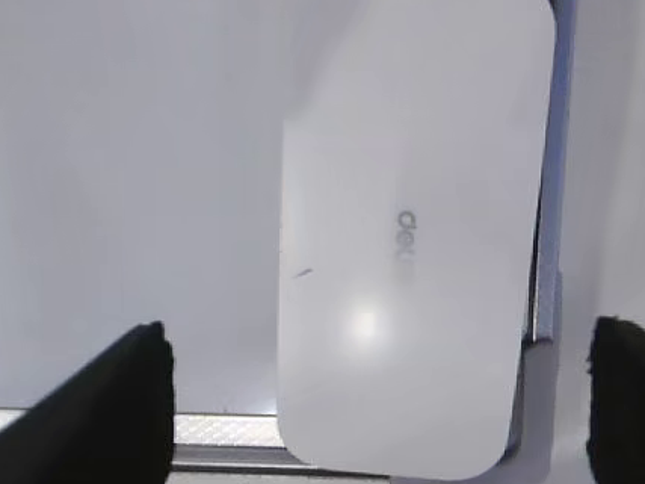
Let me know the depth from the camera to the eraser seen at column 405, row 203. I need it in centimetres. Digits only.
17.4
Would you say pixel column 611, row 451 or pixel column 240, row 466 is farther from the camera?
pixel column 240, row 466
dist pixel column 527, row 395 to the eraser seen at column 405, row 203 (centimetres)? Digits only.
7.9
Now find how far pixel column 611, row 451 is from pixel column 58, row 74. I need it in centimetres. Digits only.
17.5
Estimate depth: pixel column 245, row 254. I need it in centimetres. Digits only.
22.3
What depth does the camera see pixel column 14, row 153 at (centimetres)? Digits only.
22.3
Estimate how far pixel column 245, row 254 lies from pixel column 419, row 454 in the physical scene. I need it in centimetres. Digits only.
7.6
